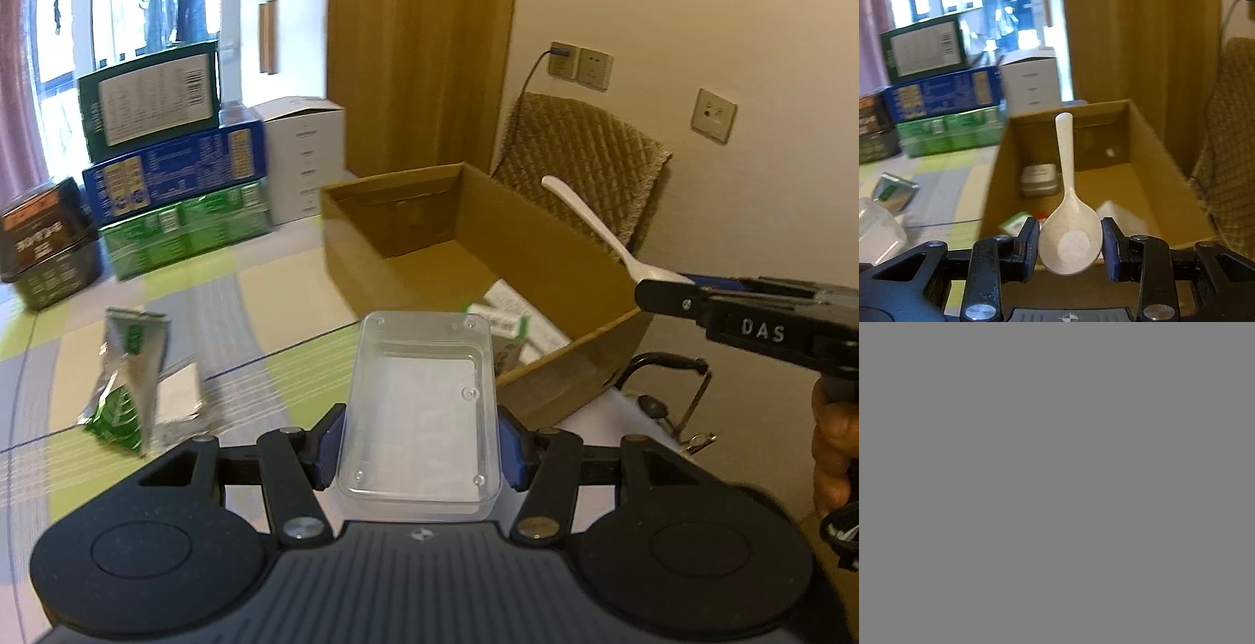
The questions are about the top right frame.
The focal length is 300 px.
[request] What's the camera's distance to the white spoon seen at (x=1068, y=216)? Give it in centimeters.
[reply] 14.0 cm
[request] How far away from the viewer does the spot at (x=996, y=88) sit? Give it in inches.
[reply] 24.6 in
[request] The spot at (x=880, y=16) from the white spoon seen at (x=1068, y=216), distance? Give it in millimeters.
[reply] 1728 mm
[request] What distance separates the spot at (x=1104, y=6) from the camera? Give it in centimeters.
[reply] 72.9 cm
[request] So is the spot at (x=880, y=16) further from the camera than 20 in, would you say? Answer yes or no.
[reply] Yes
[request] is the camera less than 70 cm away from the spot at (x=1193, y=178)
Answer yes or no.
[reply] No
